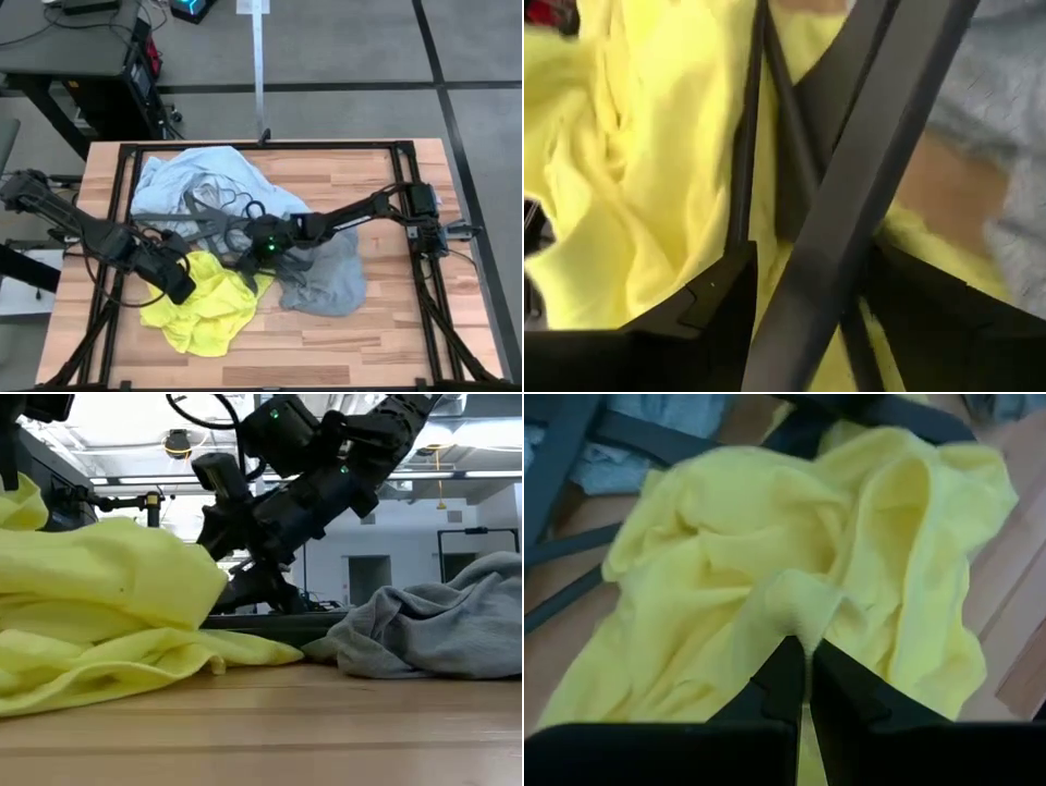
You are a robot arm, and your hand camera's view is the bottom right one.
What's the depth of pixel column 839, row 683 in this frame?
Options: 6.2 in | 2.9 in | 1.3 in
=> 2.9 in
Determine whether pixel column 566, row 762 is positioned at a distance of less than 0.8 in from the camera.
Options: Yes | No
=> No
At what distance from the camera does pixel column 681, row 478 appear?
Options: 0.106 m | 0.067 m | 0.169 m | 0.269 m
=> 0.169 m
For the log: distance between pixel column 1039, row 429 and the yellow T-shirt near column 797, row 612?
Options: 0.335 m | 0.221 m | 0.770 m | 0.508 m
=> 0.335 m
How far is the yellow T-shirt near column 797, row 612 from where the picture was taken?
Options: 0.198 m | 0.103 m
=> 0.103 m
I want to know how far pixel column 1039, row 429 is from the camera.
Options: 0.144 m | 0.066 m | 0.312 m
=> 0.312 m
